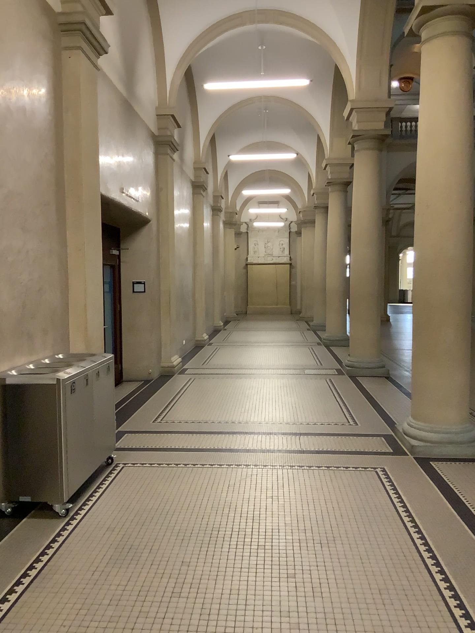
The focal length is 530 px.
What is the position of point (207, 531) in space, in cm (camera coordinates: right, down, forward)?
(-19, 145, 344)

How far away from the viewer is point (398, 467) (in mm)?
4555

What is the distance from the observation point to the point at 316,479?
169 inches

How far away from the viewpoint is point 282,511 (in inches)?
147

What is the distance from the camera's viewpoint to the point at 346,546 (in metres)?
3.23

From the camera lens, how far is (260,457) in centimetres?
483

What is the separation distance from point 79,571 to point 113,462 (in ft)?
5.65

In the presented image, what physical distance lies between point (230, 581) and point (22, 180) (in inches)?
130

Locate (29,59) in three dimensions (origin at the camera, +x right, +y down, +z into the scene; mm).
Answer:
(-1658, -2007, 4219)

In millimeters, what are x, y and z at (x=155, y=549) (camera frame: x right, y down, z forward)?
(-495, 1471, 3232)

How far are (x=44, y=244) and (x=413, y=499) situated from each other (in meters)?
3.67

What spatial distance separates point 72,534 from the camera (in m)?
3.43

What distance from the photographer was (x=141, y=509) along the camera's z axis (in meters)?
3.78

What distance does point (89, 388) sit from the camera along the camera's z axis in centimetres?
411

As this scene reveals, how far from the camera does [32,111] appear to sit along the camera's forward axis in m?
4.27

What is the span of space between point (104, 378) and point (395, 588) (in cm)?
263

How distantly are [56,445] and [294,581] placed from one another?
183 centimetres
